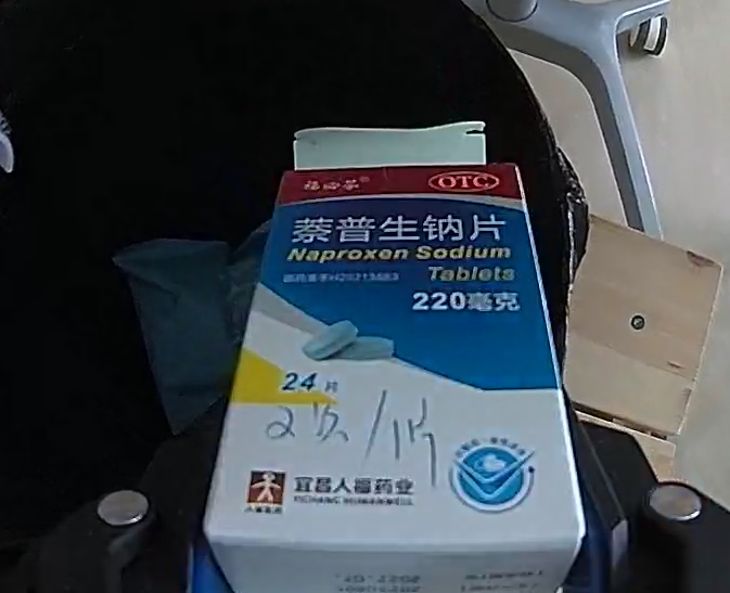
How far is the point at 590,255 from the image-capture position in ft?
1.360

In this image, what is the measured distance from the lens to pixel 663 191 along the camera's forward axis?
863mm

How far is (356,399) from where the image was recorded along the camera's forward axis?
8.7 cm

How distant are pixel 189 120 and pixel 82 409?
14.0cm

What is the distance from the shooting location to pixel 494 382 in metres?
0.087

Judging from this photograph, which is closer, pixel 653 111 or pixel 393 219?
pixel 393 219

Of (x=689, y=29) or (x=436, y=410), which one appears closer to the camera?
(x=436, y=410)

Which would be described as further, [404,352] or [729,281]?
[729,281]

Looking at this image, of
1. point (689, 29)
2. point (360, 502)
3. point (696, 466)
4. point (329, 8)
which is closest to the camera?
point (360, 502)

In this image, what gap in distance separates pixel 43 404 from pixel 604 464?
242 millimetres

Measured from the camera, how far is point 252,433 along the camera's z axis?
8.4cm

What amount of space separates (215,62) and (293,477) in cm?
21.8

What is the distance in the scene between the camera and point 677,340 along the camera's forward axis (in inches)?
15.79

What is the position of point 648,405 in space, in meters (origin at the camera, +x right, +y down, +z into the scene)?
(0.178, 0.073, 0.394)

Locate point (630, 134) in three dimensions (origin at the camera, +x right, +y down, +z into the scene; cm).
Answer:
(31.7, -18.9, 73.7)

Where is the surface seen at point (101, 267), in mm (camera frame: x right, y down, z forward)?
(-134, -13, 322)

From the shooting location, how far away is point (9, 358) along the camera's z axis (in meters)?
0.248

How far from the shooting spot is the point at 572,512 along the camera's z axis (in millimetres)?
73

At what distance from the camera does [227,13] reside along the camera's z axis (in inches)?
9.16

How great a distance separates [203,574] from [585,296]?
37.2 cm

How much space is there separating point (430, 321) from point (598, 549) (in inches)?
1.57

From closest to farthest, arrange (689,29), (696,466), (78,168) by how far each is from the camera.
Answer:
(78,168), (696,466), (689,29)

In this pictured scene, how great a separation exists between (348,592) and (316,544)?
1.3 cm
